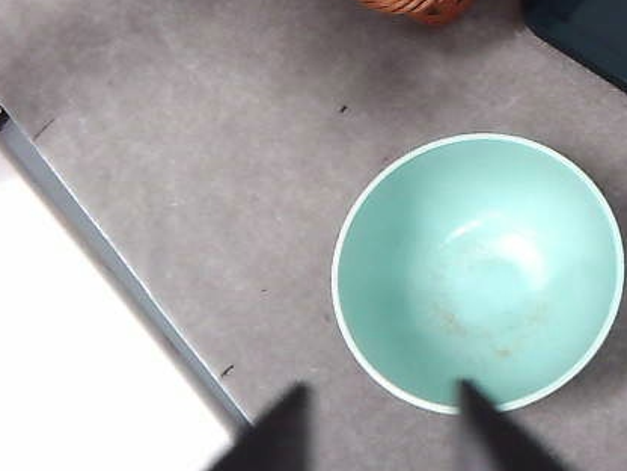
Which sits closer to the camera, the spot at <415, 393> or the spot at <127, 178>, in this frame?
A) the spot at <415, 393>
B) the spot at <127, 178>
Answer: A
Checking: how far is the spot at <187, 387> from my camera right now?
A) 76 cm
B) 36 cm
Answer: B
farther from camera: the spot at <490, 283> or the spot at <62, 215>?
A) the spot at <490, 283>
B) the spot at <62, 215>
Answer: B
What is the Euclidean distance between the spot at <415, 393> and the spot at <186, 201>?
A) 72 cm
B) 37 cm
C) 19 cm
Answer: C
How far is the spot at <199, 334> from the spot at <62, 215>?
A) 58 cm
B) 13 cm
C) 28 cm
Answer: B
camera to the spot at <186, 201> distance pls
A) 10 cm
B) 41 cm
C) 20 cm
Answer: B
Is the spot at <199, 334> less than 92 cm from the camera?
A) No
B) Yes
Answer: B
